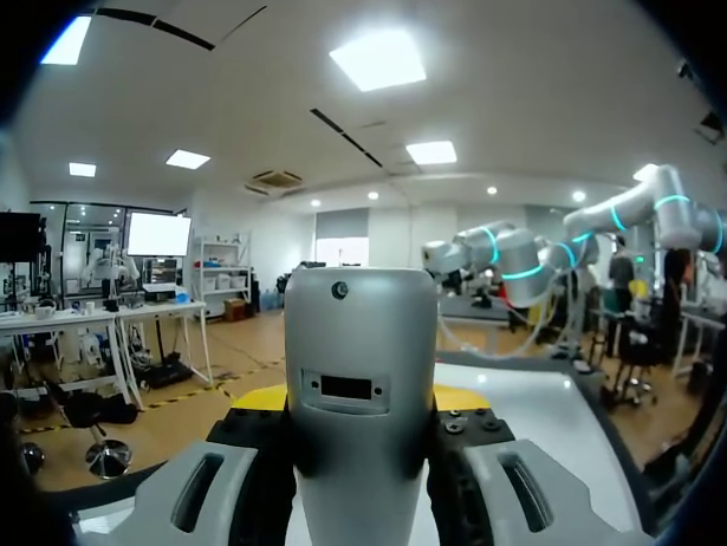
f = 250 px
the depth at the point at [345, 77]? -> ~5.5ft
Which is the more faraway one, the point at [162, 251] or the point at [290, 121]? -> the point at [290, 121]
Which lies at the greater depth: the point at [426, 162] or the point at [333, 75]? -> the point at [426, 162]
